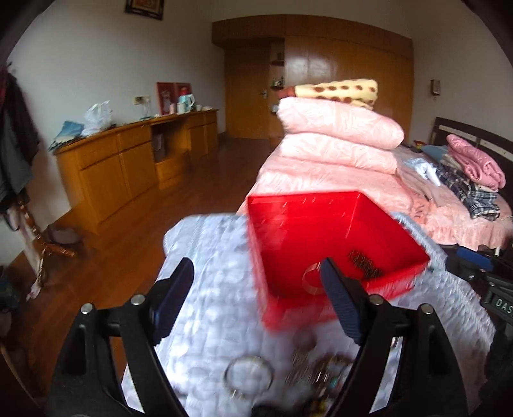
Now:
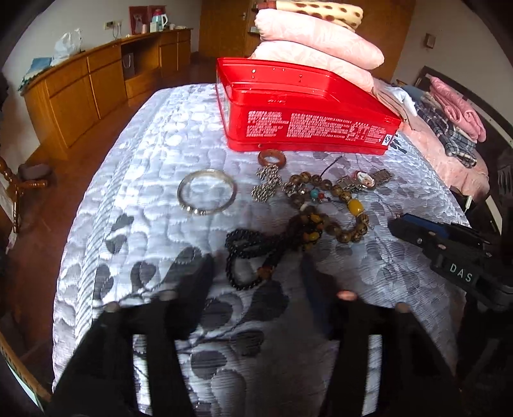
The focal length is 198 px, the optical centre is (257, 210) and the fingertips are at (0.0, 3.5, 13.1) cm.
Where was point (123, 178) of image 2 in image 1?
[170, 351]
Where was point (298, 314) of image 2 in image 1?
out of view
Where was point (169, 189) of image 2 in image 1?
[215, 371]
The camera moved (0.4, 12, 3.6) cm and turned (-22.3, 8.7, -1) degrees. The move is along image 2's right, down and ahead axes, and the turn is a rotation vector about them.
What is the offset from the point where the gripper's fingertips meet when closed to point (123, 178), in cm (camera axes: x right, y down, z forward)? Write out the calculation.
Same point in image 1: (170, 351)
Lens distortion: too large to triangulate
Depth by eye ≈ 16.5 cm
Right of the camera ≈ -13.6 cm
Down from the camera ≈ -3.3 cm
From the fingertips = (right, down, depth) - fingertips = (-13.6, -3.3, 16.5) - (0.0, 3.5, 13.1) = (-13.6, -6.8, 3.4) cm
If I closed now, would that point be between the fingertips? no
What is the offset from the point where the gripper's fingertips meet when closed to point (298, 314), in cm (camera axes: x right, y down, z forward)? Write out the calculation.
Same point in image 1: out of view, so can't triangulate
Depth by eye ≈ 11.4 cm
Right of the camera ≈ 2.6 cm
Down from the camera ≈ 6.7 cm
From the fingertips = (right, down, depth) - fingertips = (2.6, 6.7, 11.4) - (0.0, 3.5, 13.1) = (2.6, 3.2, -1.7) cm
If I closed now, would that point be between the fingertips? no
